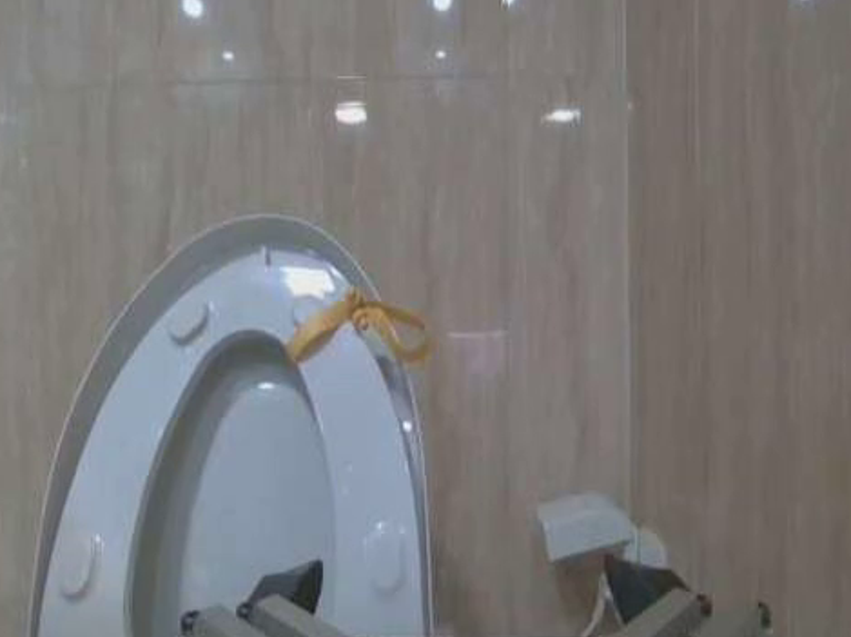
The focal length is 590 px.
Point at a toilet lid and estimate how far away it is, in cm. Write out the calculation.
Position in the image: (218, 461)
Edges: (44, 512), (425, 512)
Span in the image = 425 − 44 = 381 px
Actual span ≈ 39.0 cm
Depth = focal length × actual span ÷ span in the image = 590 × 39.0 ÷ 381 = 60.4 cm
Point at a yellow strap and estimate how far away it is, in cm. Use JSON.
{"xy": [369, 314], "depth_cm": 61.2}
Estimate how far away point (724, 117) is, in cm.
58.8
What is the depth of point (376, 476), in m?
0.575
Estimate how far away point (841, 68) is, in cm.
41.5
